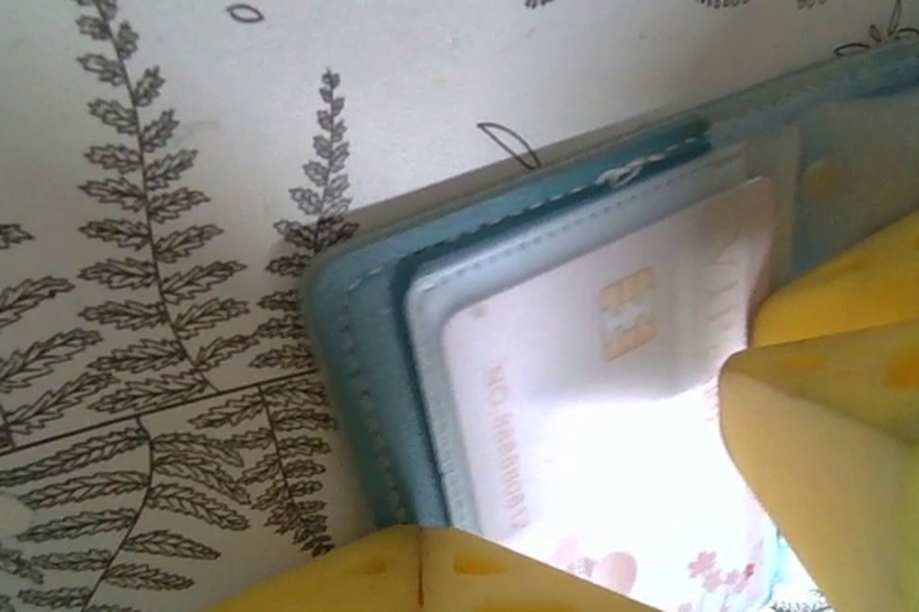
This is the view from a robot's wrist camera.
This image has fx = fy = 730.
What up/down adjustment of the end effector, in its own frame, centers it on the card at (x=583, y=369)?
up by 0.8 inches
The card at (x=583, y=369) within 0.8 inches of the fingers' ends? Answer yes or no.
no
